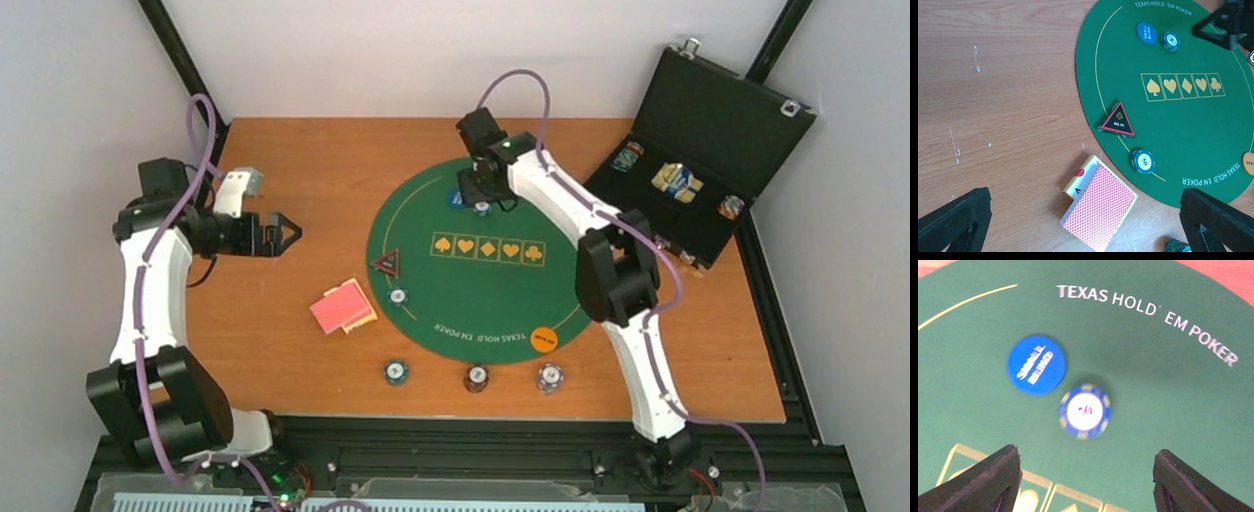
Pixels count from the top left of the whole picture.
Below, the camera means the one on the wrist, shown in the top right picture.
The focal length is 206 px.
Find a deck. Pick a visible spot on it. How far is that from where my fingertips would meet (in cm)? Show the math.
Where the fingertips would meet: pixel (1085, 200), depth: about 9.5 cm
Deck: pixel (1101, 209), depth: about 26.2 cm
Ahead = object depth - fingertip depth = 26.2 - 9.5 = 16.7 cm
Right of the fingertips: about 2.2 cm
Down from the fingertips: about 7.1 cm
Distance = sqrt(ahead^2 + right^2 + down^2) = sqrt(16.7^2 + 2.2^2 + 7.1^2) = 18.3 cm
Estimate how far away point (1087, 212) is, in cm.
25.4
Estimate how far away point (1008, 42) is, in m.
0.303
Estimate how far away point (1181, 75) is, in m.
0.422
